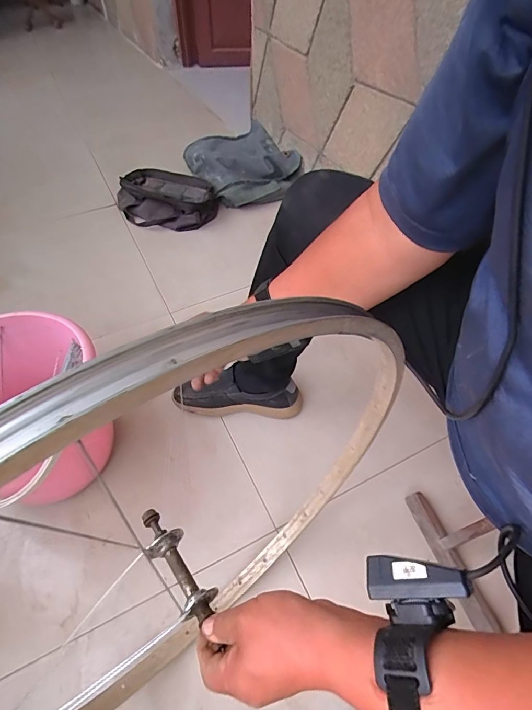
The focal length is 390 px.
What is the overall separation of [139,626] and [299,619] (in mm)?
438

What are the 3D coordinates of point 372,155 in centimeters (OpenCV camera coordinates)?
(27.7, -52.0, 100.7)

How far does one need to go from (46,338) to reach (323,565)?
2.094 ft

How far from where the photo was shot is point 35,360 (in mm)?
732

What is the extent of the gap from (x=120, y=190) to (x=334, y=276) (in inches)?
46.35

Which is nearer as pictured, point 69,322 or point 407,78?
point 69,322

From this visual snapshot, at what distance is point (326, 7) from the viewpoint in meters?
0.928

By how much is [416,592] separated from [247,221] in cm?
119.1

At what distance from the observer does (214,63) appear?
2241 millimetres

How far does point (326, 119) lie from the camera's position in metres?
1.106

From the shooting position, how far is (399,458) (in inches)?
29.70

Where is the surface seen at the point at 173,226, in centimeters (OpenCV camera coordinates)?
(-30.2, -42.2, 126.4)

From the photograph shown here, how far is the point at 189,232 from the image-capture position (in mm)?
1255

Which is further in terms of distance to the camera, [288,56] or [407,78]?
[288,56]

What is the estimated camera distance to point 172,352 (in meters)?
0.180

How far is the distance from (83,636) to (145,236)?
1038mm

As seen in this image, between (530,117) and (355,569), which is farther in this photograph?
(355,569)

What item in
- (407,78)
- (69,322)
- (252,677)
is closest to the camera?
(252,677)

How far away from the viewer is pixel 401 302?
0.428 m

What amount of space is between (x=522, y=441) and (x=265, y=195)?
4.147 ft

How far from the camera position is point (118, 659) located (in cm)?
56.9

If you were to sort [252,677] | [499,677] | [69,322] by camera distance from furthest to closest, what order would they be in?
[69,322] → [252,677] → [499,677]

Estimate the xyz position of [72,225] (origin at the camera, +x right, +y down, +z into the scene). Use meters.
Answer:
(-0.707, -0.472, 1.410)
